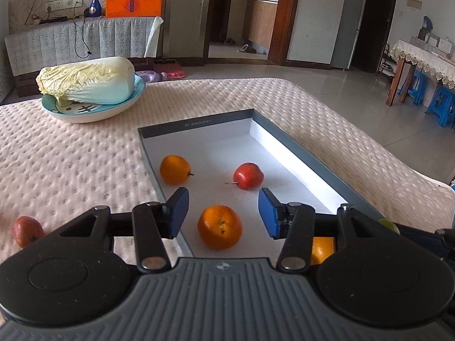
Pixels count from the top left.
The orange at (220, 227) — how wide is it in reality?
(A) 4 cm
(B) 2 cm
(A) 4 cm
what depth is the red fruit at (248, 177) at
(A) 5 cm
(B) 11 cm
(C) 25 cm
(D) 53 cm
(C) 25 cm
